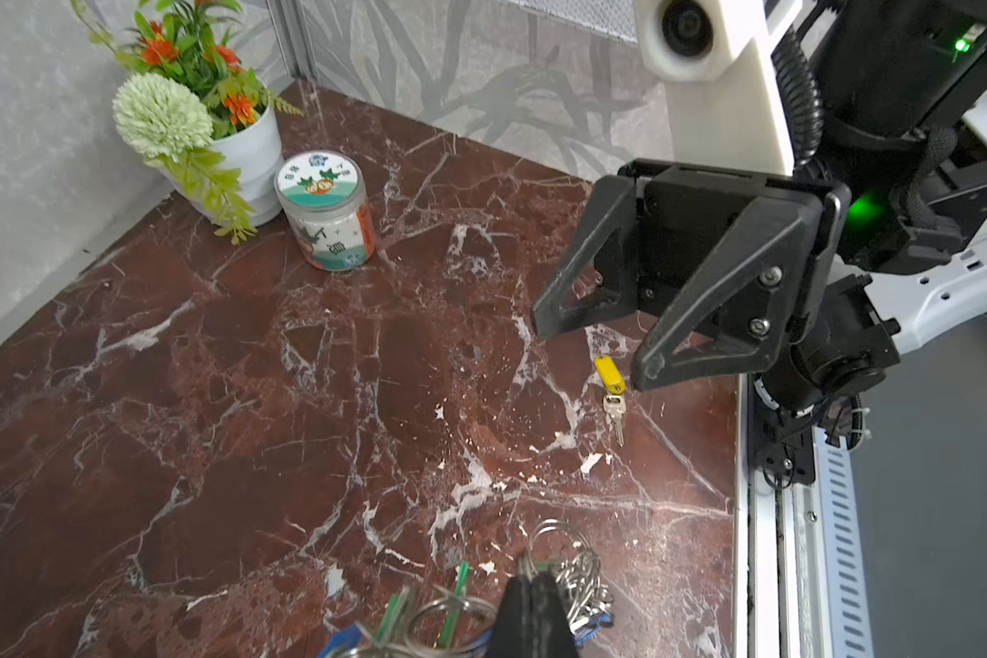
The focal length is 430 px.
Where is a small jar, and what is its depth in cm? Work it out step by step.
Position in the image: (318, 183)
Opposite edges: (289, 221), (365, 199)
Apparent size = sqrt((365 - 289)^2 + (221 - 199)^2) = 79 px
Actual size: about 7.8 cm
Depth = focal length * actual size / apparent size = 430 * 7.8 / 79 = 42.5 cm
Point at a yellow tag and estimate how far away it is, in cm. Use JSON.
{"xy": [605, 363], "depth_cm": 48.5}
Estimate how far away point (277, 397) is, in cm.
41.0
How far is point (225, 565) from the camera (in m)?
0.338
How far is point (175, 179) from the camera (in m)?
0.378
